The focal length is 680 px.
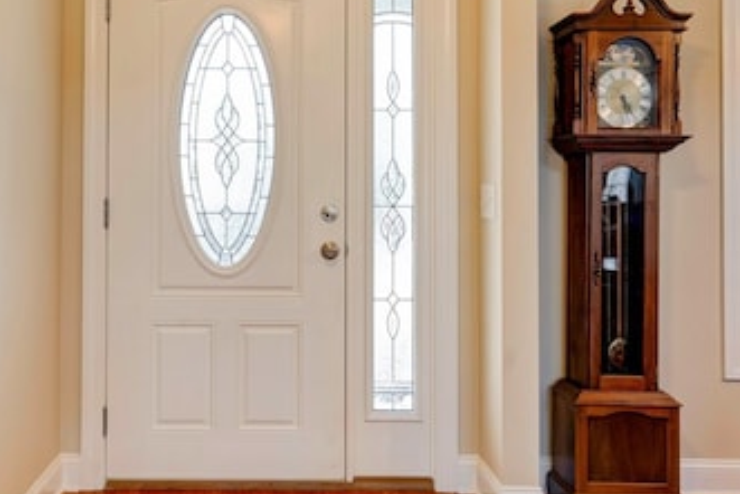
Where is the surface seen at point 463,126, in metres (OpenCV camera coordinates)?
(0.35, -0.48, 2.72)

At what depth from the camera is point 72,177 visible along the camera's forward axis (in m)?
2.57

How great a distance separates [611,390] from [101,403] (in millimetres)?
1911

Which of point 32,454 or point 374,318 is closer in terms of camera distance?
point 32,454

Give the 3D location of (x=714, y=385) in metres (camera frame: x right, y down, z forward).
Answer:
(1.32, 0.53, 2.96)

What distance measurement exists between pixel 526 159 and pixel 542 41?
56cm

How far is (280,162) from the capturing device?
2658 millimetres

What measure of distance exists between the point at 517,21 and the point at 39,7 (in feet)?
5.62

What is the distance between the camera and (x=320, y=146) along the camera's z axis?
2.68 m

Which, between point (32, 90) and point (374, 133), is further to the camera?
point (374, 133)

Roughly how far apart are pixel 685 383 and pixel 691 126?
1015mm

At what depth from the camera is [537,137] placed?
2604 mm

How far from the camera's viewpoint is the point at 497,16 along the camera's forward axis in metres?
2.50

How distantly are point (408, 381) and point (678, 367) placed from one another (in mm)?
1068

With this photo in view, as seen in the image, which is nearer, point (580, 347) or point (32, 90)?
point (32, 90)

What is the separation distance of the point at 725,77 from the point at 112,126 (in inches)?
95.4

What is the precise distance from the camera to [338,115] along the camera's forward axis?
2.68 m

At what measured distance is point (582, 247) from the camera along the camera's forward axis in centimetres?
265

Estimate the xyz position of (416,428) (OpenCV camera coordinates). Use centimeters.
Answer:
(17, 70, 280)

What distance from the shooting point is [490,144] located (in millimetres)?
2611

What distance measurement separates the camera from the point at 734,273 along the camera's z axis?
2926mm
